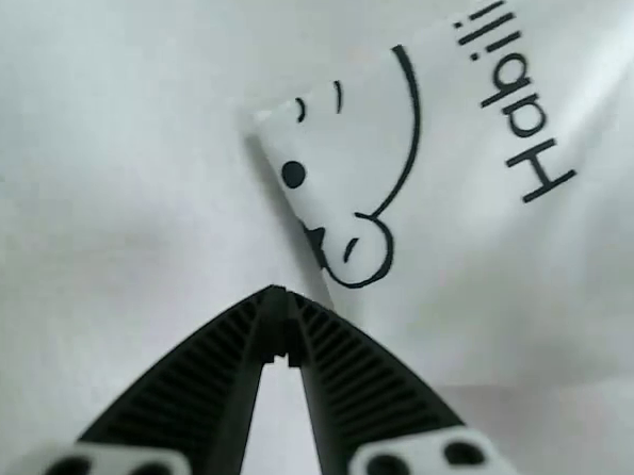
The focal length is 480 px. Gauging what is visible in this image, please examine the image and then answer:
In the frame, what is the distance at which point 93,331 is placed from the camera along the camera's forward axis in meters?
0.210

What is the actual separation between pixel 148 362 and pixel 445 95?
16.7 cm

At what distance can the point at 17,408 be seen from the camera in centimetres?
21.7

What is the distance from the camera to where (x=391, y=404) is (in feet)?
0.295

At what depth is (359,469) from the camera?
0.237 ft

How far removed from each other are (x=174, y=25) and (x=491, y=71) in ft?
0.414

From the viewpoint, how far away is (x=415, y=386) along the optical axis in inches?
3.72

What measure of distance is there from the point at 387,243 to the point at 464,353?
0.184 feet

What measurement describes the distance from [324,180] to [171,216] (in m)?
0.066

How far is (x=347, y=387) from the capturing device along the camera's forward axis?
0.095m

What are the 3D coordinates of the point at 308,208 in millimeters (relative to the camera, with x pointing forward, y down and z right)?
(194, -12, -3)

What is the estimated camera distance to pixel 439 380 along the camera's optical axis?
0.202m

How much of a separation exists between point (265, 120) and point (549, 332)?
143 mm

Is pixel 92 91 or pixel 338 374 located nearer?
pixel 338 374

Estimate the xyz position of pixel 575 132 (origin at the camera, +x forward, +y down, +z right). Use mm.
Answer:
(187, -40, 100)

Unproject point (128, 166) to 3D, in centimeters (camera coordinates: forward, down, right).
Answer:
(20.0, -3.0, -7.9)

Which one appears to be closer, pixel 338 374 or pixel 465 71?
pixel 338 374

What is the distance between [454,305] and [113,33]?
0.581ft

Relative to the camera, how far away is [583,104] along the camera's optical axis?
0.609 feet

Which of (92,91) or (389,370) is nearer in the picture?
(389,370)

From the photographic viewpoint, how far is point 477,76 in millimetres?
187
